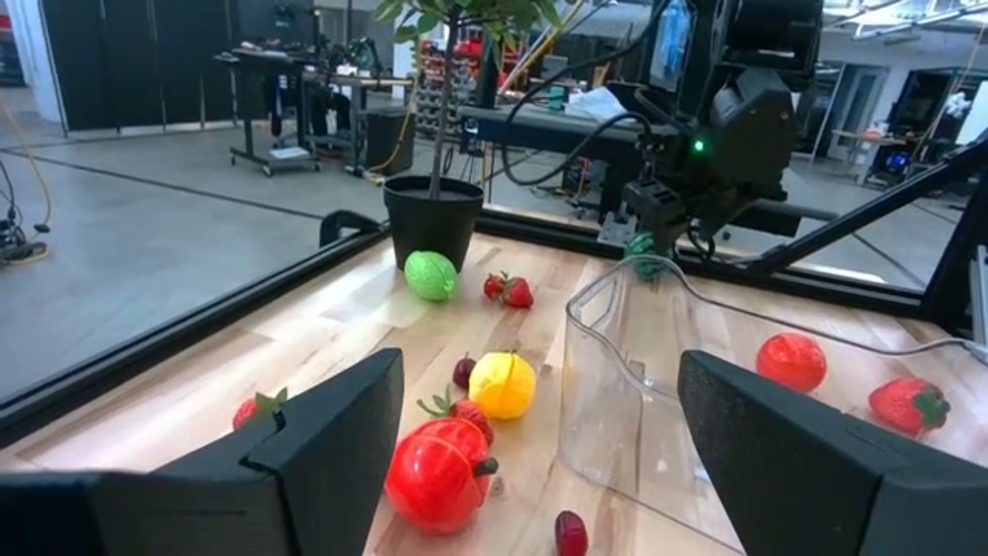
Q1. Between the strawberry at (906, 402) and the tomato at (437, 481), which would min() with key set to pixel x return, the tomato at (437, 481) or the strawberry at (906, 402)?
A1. The tomato

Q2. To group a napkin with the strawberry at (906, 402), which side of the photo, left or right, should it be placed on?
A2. Right

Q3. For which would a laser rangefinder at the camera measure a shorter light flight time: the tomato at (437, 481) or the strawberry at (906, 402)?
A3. The tomato

